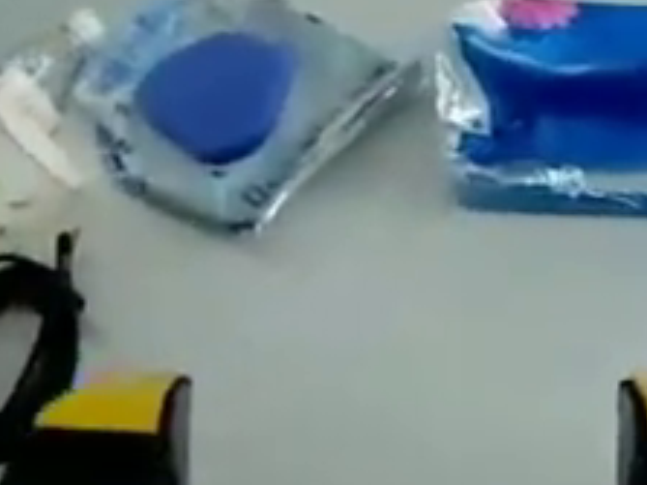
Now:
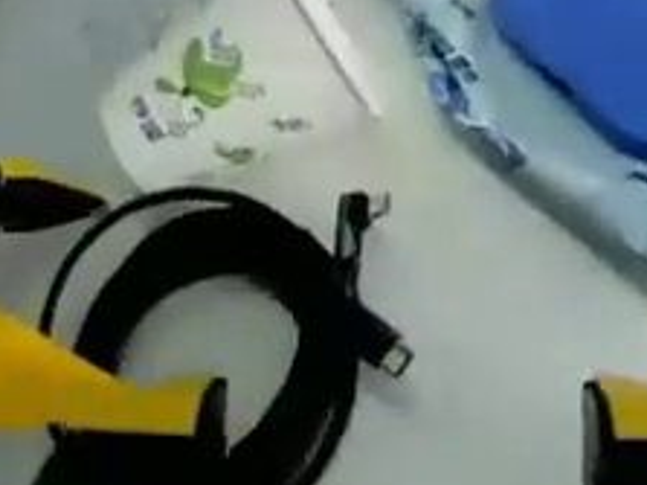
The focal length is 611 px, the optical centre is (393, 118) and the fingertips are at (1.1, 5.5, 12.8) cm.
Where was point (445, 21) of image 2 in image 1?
[112, 120]
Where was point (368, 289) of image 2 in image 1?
[77, 281]
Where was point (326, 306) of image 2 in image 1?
[57, 300]
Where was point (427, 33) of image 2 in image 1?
[102, 131]
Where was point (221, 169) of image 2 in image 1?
out of view
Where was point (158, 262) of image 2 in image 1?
out of view
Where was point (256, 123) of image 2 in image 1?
[2, 208]
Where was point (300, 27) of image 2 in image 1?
[15, 149]
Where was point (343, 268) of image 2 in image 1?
[64, 275]
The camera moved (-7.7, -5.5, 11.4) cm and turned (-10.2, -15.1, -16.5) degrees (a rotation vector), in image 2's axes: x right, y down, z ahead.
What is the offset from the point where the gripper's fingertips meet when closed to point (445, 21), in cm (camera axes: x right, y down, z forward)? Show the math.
Match in image 1: (112, 120)
Lens distortion: too large to triangulate
Depth by eye ≈ 22.9 cm
Right of the camera = (x - centre x) * depth / focal length = (445 - 393) * 22.9 / 611 = 1.9 cm
Down from the camera = (y - centre y) * depth / focal length = (21 - 118) * 22.9 / 611 = -3.6 cm
From the fingertips = (right, down, depth) - fingertips = (1.9, -3.6, 22.9) - (1.1, 5.5, 12.8) = (0.8, -9.1, 10.1) cm
Between the fingers? no
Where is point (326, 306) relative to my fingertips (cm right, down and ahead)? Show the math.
Match in image 1: (57, 300)
Lens distortion: significant, but it mostly cancels in the depth
Without the rotation = (57, 300) rotated by (10.2, 15.1, 16.5) degrees = (230, 107)
Shift in y = 107 - 306 = -199 px
Pixels from centre = 107 - 118 = -11 px
Depth = (focal length * move down - pixels from centre * move ahead) / shift = (611 * (-5.5) - (-11) * 11.4) / (-199) = (-3360.5 - (-125.4)) / (-199) = -3235.1 / (-199) = 16.3 cm
Right of the camera ≈ -1.9 cm
Down from the camera ≈ 5.2 cm
From the fingertips = (right, down, depth) - fingertips = (-1.9, 5.2, 16.3) - (1.1, 5.5, 12.8) = (-3.0, -0.3, 3.5) cm
Between the fingers? no
